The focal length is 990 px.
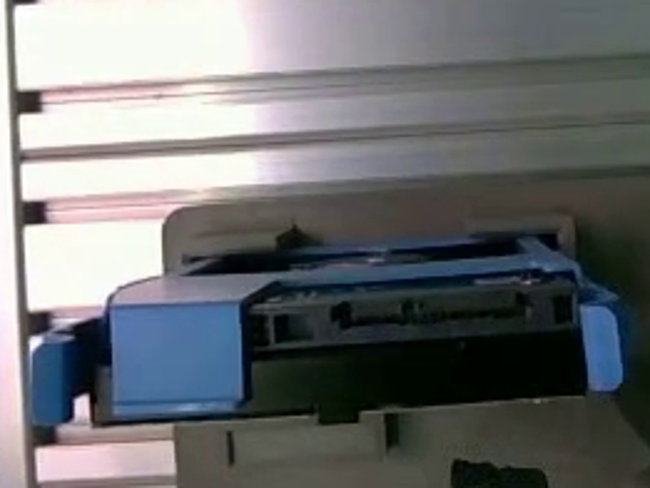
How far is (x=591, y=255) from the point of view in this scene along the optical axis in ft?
1.117

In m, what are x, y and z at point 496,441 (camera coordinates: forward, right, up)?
(0.349, 0.060, -0.068)

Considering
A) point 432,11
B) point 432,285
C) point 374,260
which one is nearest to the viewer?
point 432,285

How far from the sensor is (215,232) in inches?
13.77

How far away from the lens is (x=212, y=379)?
0.201 m

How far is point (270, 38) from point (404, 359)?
0.600 feet

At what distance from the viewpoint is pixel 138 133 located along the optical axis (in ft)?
1.185

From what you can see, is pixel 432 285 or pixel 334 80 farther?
pixel 334 80

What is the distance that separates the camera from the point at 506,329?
0.198 m

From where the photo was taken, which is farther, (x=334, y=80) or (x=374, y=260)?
(x=334, y=80)

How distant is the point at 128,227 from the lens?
365 millimetres

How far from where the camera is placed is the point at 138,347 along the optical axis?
20.2cm

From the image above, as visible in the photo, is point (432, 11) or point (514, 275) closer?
point (514, 275)

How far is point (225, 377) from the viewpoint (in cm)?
20.1

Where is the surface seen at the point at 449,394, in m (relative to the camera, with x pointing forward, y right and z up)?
(0.200, 0.025, -0.030)

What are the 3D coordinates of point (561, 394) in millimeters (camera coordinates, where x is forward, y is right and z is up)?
(197, 47, -30)

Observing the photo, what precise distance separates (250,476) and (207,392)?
165 millimetres

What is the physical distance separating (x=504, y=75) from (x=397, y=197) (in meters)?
0.058

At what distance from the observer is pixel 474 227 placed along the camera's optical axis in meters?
0.335

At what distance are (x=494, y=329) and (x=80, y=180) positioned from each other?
21.0cm

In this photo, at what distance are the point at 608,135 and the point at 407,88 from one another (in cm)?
7.4

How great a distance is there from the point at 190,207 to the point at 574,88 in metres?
0.142

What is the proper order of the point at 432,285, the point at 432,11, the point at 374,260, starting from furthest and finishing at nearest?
the point at 432,11 → the point at 374,260 → the point at 432,285
